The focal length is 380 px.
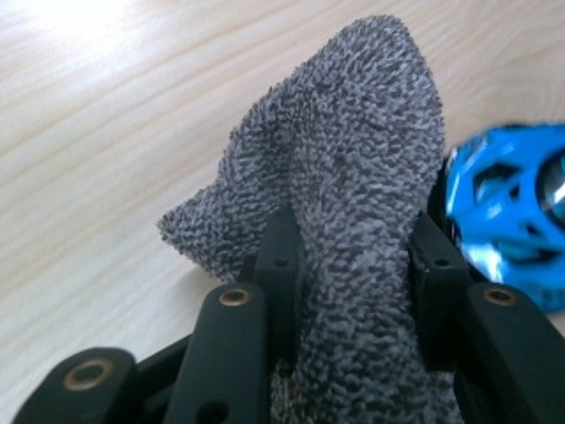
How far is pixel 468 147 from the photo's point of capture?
0.14m

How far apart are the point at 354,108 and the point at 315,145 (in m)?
0.01

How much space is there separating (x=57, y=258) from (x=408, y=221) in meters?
0.12

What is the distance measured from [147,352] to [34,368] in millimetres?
33

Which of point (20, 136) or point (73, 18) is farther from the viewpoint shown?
point (73, 18)

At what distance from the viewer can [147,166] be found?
0.516 ft

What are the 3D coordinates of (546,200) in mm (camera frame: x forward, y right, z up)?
(121, 88, 4)

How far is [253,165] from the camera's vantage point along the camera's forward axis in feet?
0.31

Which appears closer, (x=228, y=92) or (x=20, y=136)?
(x=20, y=136)

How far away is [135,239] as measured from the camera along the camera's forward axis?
0.474 feet

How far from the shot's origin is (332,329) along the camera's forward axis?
7.0 cm

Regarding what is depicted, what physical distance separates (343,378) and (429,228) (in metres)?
0.04

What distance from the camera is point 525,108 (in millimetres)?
205

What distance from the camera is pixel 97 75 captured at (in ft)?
0.56

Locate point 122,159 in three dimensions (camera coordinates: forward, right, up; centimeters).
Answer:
(15.7, -6.3, 2.1)

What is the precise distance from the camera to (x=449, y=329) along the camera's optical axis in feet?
0.23

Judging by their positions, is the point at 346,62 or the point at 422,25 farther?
the point at 422,25
